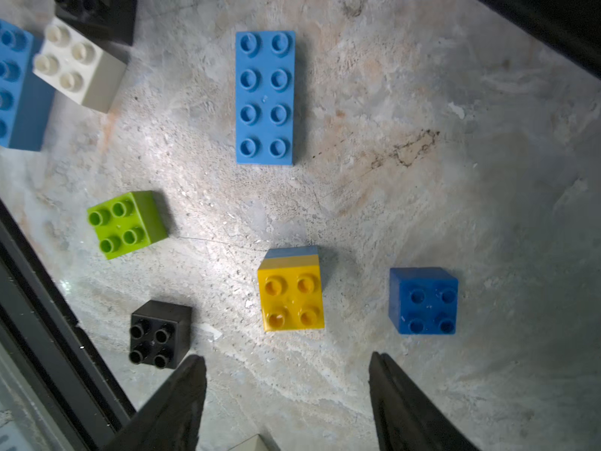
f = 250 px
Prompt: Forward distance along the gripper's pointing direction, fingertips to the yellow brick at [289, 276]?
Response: about 4.4 centimetres

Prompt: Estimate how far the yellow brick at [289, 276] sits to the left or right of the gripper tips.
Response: 0.3 centimetres right

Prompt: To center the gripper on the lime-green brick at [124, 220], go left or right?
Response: left

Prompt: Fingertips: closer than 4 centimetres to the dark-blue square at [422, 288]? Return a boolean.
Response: false

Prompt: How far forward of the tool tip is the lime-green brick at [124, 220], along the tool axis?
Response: about 7.1 centimetres

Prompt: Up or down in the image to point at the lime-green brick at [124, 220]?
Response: up

